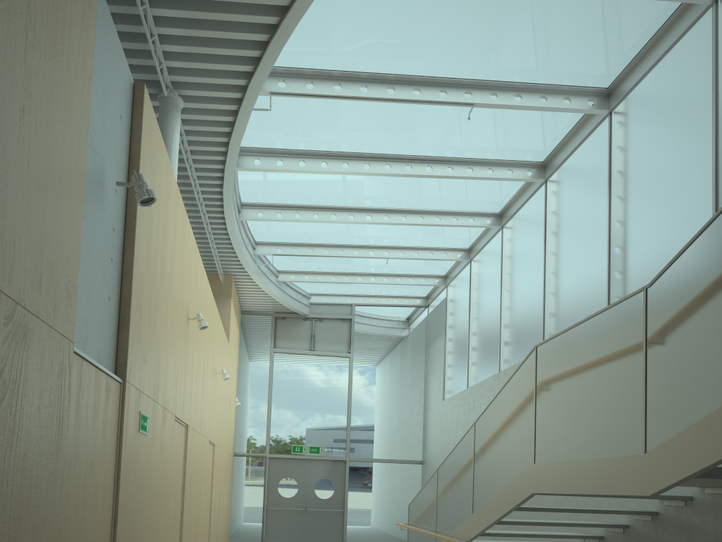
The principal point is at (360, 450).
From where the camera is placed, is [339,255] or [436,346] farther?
[436,346]

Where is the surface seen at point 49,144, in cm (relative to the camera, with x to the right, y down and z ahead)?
(-132, -129, 253)

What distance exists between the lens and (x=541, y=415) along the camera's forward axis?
494 centimetres

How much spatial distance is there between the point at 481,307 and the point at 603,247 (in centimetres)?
428

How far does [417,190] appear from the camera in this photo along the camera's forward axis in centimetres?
945

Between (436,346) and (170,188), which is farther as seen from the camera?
(436,346)

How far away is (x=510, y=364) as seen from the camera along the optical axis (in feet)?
32.2

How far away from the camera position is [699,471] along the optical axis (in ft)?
10.0

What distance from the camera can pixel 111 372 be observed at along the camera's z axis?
146 inches

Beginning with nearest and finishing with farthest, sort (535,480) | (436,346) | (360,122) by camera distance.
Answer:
(535,480)
(360,122)
(436,346)

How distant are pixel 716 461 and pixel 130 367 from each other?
11.7ft

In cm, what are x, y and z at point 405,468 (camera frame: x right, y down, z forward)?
(112, 47, 1517)

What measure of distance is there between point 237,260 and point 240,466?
5.24 metres

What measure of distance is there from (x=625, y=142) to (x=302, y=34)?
3696 millimetres

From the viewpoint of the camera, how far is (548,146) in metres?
8.23

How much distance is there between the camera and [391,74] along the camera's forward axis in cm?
660

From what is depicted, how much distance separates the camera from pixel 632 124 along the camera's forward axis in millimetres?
6606

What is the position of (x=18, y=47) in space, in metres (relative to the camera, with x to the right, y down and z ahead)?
(-1.26, -1.48, 2.21)

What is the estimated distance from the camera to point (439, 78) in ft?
21.9

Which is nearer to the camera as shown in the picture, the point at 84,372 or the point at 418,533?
the point at 84,372

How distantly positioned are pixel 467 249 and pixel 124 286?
9.36m

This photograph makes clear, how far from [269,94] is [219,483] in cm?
657

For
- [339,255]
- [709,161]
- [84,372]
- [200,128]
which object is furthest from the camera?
[339,255]
